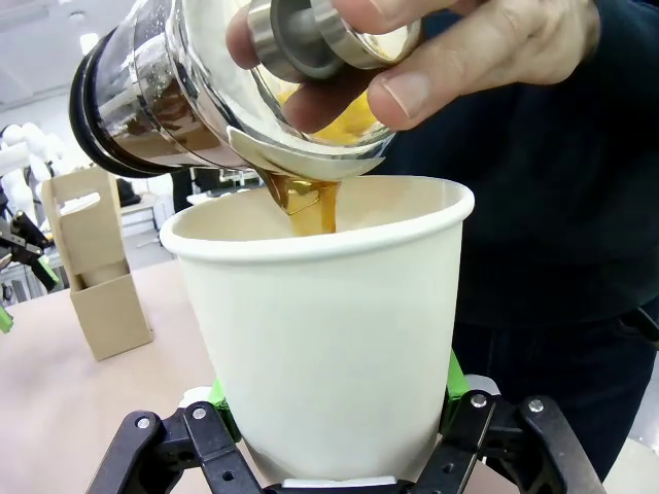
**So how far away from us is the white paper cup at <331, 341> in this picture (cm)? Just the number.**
7.2

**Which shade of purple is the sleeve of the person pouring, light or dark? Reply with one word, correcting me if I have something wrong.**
Navy

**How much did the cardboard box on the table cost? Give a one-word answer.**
Unknown

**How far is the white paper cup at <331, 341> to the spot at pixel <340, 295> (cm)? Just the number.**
1.0

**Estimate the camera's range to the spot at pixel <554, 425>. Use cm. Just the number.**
7.9

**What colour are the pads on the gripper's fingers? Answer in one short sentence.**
The pads are bright green.

